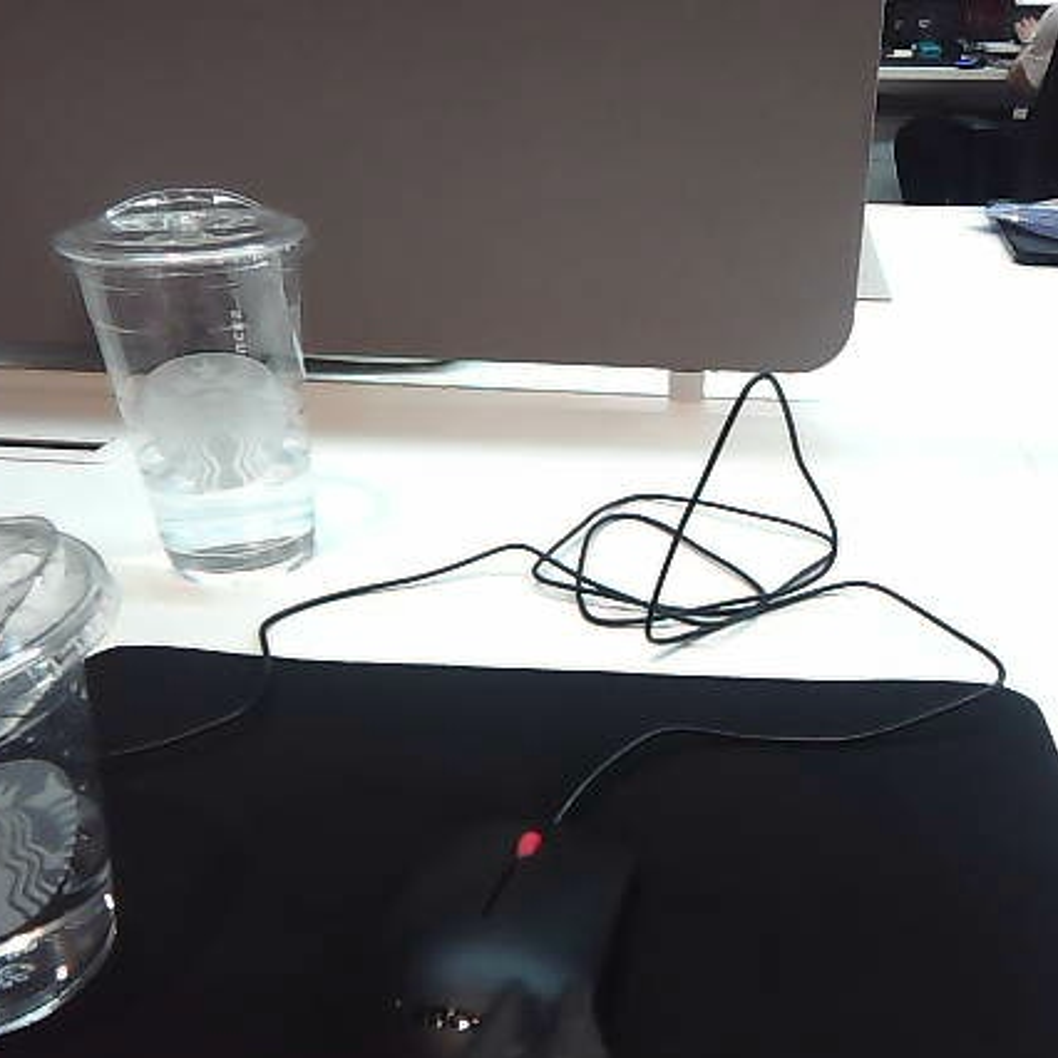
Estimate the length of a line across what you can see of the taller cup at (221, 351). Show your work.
Real span ≈ 16.6 cm
Opposite edges: (163, 191), (298, 563)
Span in pixels = √((298 - 163)² + (563 - 191)²) = 396 px
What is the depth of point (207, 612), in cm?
48.1
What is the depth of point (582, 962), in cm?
27.5
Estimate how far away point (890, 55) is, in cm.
334.9
